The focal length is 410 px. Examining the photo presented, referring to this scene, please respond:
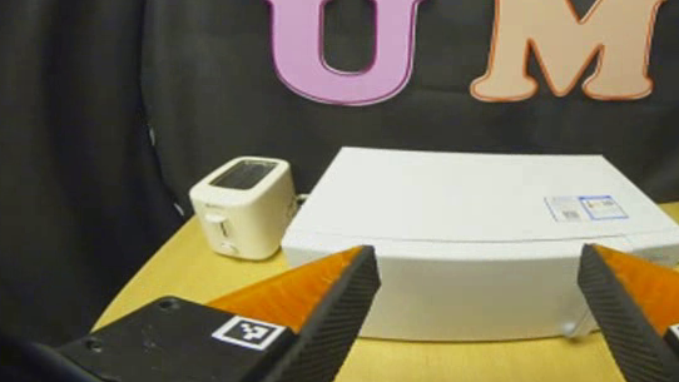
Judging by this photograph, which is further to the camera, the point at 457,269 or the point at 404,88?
the point at 404,88

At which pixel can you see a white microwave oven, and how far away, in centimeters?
(470, 247), 37.3 centimeters

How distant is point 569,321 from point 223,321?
0.439 m

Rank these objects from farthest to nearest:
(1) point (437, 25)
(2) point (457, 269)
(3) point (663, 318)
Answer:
(1) point (437, 25) > (2) point (457, 269) > (3) point (663, 318)

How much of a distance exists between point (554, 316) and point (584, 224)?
131 millimetres

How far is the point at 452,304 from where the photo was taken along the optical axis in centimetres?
40.4

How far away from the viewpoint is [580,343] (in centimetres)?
41.5

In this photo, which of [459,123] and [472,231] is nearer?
[472,231]

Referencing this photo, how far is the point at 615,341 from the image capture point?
0.099m

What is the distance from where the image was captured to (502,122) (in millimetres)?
645

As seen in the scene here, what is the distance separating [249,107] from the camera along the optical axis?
76.5 centimetres

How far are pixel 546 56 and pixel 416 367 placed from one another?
0.577 m

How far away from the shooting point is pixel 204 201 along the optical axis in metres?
0.625

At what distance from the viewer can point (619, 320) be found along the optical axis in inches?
3.78

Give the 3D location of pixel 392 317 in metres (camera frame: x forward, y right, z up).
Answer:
(0.434, 0.048, -0.163)

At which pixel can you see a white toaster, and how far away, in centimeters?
(243, 206), 62.7 centimeters

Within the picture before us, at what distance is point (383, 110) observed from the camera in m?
0.698

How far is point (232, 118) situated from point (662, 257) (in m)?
0.758

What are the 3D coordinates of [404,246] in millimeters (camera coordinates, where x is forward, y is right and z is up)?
(384, 59, -61)
